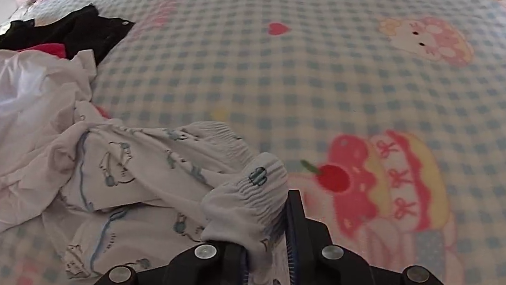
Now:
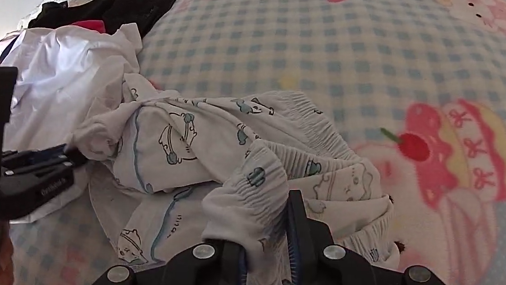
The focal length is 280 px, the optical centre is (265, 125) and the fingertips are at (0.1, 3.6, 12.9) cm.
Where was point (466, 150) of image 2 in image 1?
[390, 180]
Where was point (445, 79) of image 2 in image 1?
[376, 111]
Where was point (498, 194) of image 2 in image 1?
[419, 224]
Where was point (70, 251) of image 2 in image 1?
[25, 262]
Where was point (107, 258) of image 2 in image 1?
[57, 269]
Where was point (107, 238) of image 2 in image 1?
[57, 252]
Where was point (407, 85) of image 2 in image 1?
[335, 117]
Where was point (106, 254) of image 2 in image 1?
[56, 266]
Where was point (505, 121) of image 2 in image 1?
[435, 151]
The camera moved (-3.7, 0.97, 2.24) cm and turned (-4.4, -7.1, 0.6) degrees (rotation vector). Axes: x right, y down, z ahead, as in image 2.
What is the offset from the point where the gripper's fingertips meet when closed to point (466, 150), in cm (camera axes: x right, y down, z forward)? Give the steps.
Match in image 1: (390, 180)
Lens distortion: too large to triangulate
Depth by eye: about 20.8 cm
Right of the camera: about 18.4 cm
Down from the camera: about 2.3 cm
From the fingertips = (right, down, depth) - fingertips = (18.4, 2.3, 20.8) - (0.1, 3.6, 12.9) = (18.3, -1.3, 7.9) cm
Would the fingertips close on that exact spot? no
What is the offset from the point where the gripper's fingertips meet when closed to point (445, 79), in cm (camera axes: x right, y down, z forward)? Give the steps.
Match in image 1: (376, 111)
Lens distortion: too large to triangulate
Depth by eye: about 25.8 cm
Right of the camera: about 19.8 cm
Down from the camera: about -5.0 cm
From the fingertips = (right, down, depth) - fingertips = (19.8, -5.0, 25.8) - (0.1, 3.6, 12.9) = (19.7, -8.6, 12.9) cm
Would the fingertips close on that exact spot? no
